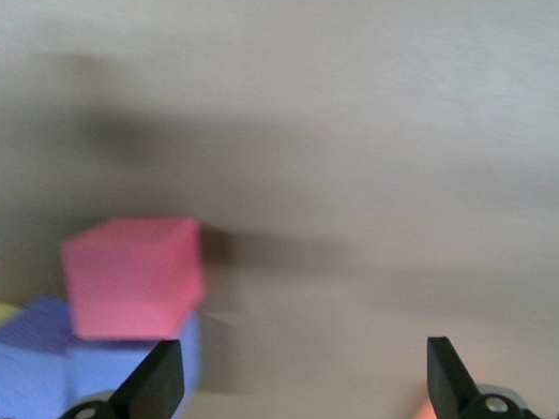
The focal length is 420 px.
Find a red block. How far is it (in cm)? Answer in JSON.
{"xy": [134, 279], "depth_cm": 24.5}
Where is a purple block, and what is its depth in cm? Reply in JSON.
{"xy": [27, 346], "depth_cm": 25.3}
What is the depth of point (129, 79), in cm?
27.6
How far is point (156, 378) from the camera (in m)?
0.126
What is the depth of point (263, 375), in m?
0.326
